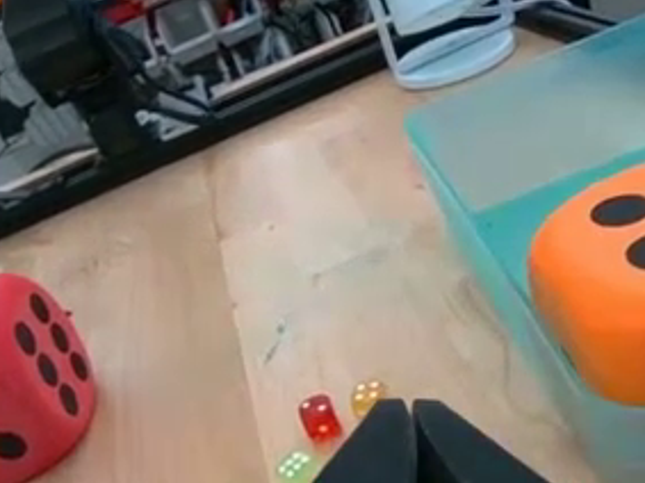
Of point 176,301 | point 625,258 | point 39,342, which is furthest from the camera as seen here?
point 176,301

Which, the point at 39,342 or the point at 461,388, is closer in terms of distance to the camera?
the point at 461,388

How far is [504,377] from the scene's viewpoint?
32.4cm

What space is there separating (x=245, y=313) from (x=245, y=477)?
0.133 meters

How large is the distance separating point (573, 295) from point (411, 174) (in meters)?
0.315

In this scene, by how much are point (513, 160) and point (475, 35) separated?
0.860ft

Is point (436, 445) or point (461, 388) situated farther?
point (461, 388)

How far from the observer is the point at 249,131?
0.724 m

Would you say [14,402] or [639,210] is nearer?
[639,210]

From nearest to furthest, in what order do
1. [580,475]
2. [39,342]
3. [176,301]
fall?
[580,475]
[39,342]
[176,301]

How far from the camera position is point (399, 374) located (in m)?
0.349

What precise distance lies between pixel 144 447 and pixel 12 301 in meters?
0.095

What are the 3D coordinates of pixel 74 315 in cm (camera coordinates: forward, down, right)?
(52.5, 5.2, -17.1)

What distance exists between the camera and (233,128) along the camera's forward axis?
2.397 ft

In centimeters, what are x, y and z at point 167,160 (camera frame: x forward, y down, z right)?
(72.9, -7.4, -14.5)

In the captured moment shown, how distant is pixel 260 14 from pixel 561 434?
2.209 m

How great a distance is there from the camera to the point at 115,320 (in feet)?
1.628

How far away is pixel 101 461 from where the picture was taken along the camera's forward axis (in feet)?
1.228

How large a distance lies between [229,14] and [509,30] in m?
1.838

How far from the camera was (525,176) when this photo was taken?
0.416 metres

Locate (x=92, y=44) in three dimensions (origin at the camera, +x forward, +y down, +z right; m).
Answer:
(0.643, -0.160, -0.188)

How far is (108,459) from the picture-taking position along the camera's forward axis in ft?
1.228

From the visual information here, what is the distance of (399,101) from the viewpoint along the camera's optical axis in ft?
2.124
